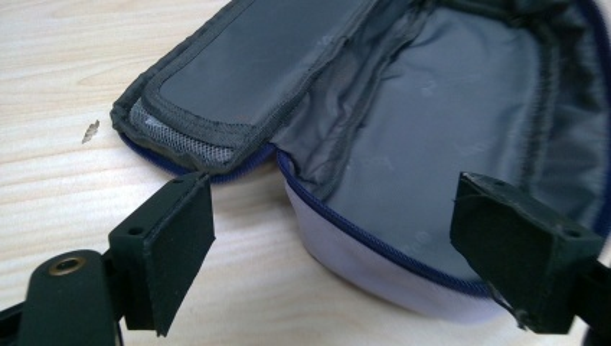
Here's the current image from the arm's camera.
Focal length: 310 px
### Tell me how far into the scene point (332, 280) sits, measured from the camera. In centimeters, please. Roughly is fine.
The camera is 15cm from point (332, 280).

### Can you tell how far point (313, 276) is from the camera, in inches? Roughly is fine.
Looks like 6in.

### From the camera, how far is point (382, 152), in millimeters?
Looks like 181mm.

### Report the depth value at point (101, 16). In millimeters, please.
216mm.

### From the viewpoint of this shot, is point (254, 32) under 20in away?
yes

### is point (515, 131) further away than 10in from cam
no

